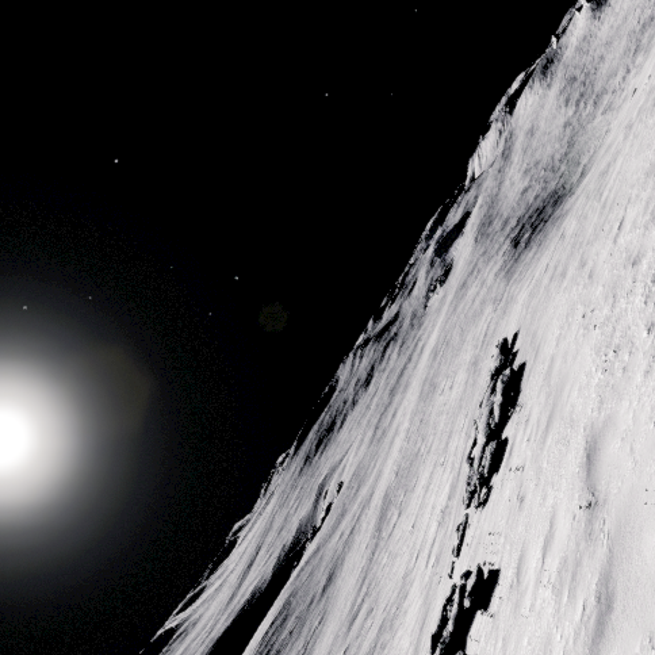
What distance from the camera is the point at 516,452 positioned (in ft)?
30.0

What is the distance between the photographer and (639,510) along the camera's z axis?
329 centimetres

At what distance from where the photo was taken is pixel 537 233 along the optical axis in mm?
32757

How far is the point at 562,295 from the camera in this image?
1090 centimetres

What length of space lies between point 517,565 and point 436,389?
35.8 metres

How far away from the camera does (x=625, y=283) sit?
6.07 m

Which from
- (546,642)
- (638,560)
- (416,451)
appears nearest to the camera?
(638,560)

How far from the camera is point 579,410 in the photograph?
5759 millimetres

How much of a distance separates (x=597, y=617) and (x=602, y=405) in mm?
2304

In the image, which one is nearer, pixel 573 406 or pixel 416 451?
pixel 573 406

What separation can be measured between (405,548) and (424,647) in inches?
444

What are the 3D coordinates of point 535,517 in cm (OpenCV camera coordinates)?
(291, 259, 615)

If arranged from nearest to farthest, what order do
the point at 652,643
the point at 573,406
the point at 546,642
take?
the point at 652,643, the point at 546,642, the point at 573,406

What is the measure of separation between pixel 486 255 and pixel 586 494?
215 feet

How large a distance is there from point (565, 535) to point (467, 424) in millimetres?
20622

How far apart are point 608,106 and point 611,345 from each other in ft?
171

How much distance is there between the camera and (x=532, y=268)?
23.5 m

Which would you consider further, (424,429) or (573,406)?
(424,429)

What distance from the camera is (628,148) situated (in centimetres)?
1148

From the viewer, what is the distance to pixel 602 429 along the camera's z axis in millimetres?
4686

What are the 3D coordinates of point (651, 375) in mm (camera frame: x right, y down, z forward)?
(3053, 433, 3976)

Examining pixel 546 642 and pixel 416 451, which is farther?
pixel 416 451

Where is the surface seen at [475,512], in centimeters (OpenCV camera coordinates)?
(375, 453, 1113)
